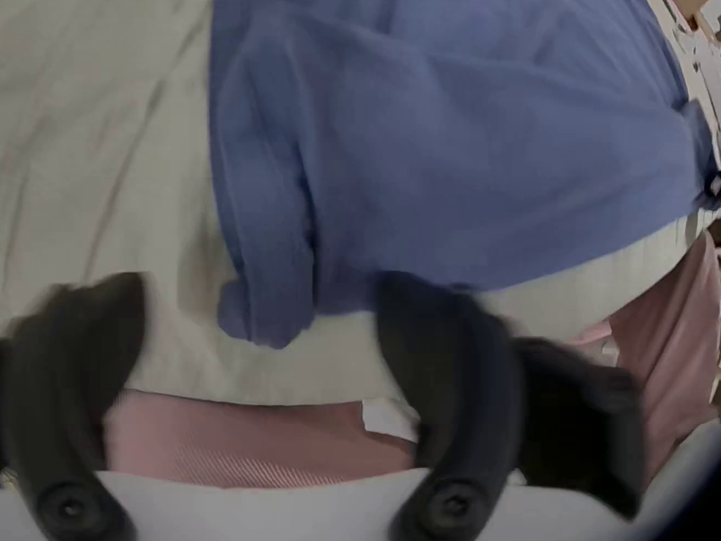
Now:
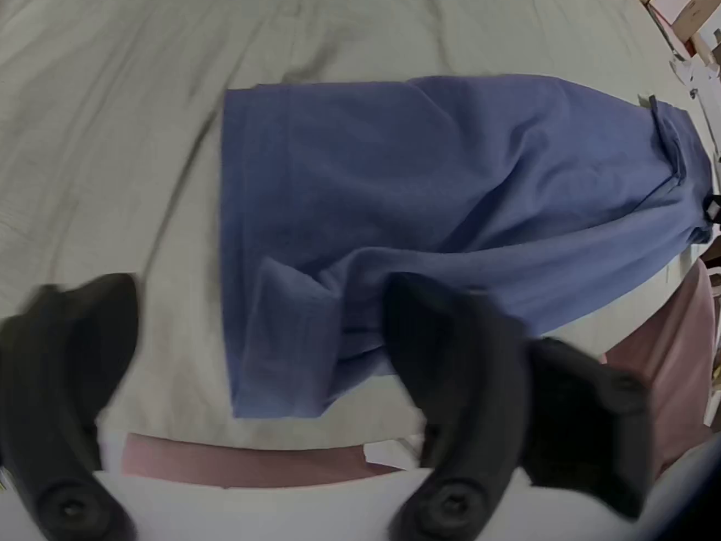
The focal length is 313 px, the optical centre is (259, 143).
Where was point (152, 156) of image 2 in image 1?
[131, 69]
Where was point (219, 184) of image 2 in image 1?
[201, 91]
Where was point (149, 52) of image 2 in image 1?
out of view
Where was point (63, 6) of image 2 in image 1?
out of view
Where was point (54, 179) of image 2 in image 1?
[32, 103]
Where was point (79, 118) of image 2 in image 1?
[60, 42]
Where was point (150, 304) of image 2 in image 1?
[124, 224]
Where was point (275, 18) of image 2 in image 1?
out of view
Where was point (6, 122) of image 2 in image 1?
out of view
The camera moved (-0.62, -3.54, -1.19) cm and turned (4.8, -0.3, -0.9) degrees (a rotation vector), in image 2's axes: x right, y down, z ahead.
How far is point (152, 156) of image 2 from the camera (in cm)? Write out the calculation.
Match in image 1: (131, 69)
Lens distortion: too large to triangulate
Depth by eye ≈ 17.4 cm
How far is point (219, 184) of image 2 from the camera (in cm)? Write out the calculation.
Match in image 1: (201, 91)
Lens distortion: small
Corrected for the turn = (201, 91) rotated by (-4.8, 0.3, 0.9) degrees = (204, 117)
Shift in y = 117 - 184 = -67 px
Pixels from centre = 117 - 143 = -26 px
Depth = (focal length × move down - pixels from centre × move ahead) / shift = (313 × (-3.54) - (-26) × (-1.19)) / (-67) = (-1108.02 - 30.94) / (-67) = -1138.96 / (-67) = 17.0 cm
